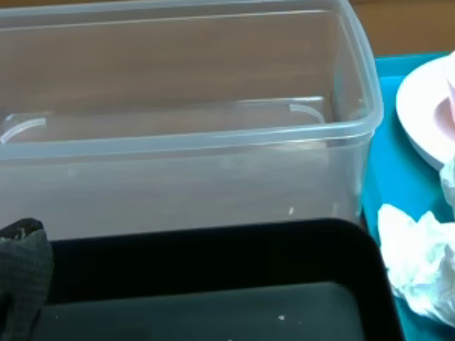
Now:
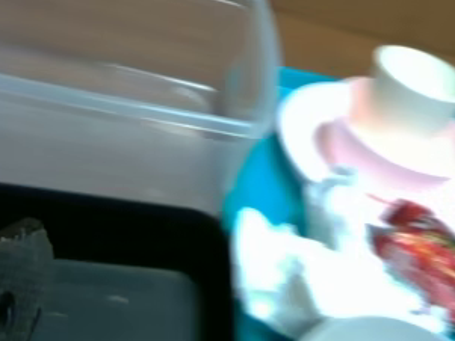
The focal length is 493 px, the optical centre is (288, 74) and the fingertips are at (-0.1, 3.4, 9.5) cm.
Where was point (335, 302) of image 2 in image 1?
out of view
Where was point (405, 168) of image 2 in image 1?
out of view
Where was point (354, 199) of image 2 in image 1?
out of view
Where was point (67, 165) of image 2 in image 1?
[206, 203]
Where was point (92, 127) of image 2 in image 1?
[224, 163]
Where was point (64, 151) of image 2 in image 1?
[200, 191]
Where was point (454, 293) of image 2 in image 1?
out of view
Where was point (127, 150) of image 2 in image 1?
[254, 176]
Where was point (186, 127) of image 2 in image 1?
[305, 141]
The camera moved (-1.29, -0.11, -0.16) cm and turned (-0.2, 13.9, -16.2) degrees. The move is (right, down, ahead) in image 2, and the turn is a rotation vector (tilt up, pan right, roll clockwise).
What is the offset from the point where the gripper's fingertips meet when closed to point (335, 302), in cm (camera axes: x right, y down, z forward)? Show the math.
In image 1: out of view, so can't triangulate
Estimated depth ≈ 23.3 cm
Right of the camera = (x - centre x) · depth / focal length = (335 - 288) · 23.3 / 493 = 2.2 cm
Down from the camera = (y - centre y) · depth / focal length = (302 - 74) · 23.3 / 493 = 10.8 cm
Offset = (right, down, depth) - fingertips = (2.2, 10.8, 23.3) - (-0.1, 3.4, 9.5) = (2.3, 7.4, 13.8) cm
Is that point where the fingertips would close? no
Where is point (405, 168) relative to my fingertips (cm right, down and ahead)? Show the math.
In image 1: out of view, so can't triangulate
Estimated depth ≈ 33.8 cm
Right of the camera = (x - centre x) · depth / focal length = (405 - 288) · 33.8 / 493 = 8.0 cm
Down from the camera = (y - centre y) · depth / focal length = (168 - 74) · 33.8 / 493 = 6.4 cm
Offset = (right, down, depth) - fingertips = (8.0, 6.4, 33.8) - (-0.1, 3.4, 9.5) = (8.1, 3.0, 24.3) cm
Is that point where the fingertips would close? no
